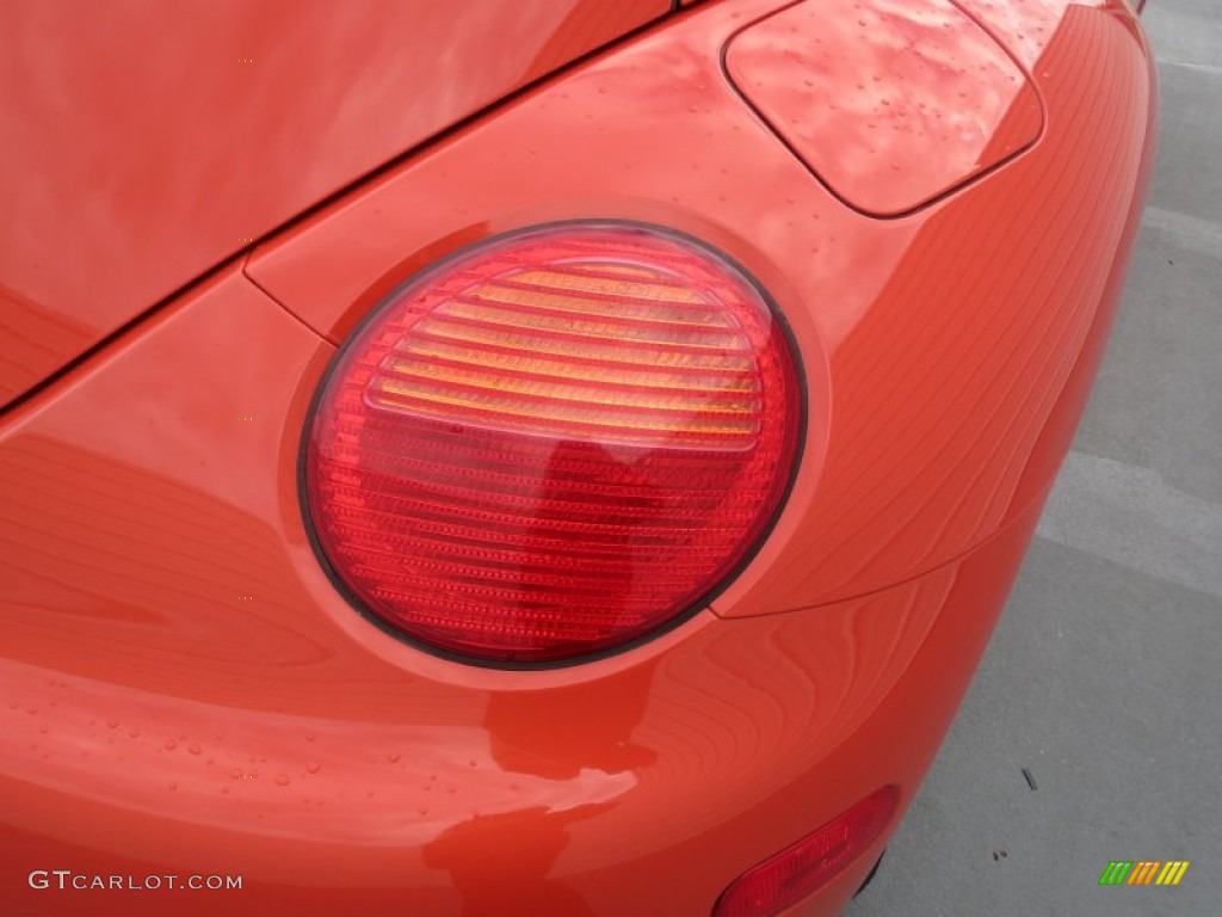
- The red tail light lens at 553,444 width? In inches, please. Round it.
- 8 in.
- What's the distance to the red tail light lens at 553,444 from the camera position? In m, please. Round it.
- 0.74 m.
